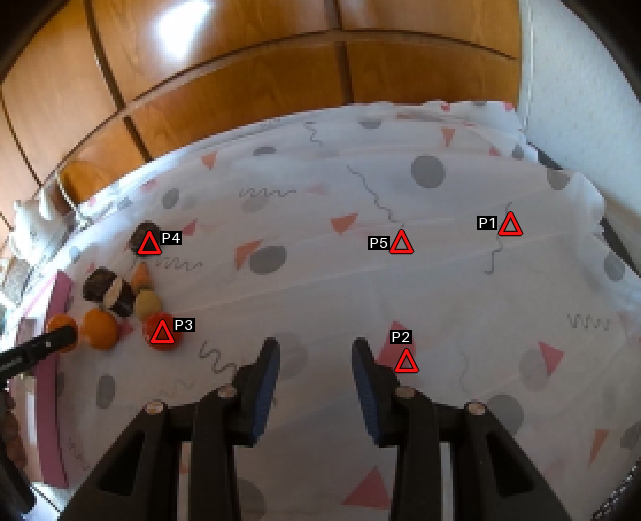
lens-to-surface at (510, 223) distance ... 16.6 centimetres
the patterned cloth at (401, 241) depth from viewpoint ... 18.1 centimetres
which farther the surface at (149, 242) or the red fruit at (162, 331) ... the surface at (149, 242)
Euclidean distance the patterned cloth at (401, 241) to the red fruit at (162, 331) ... 18.8 centimetres
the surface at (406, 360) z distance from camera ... 12.9 centimetres
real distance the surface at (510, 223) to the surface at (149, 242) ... 36.0 centimetres
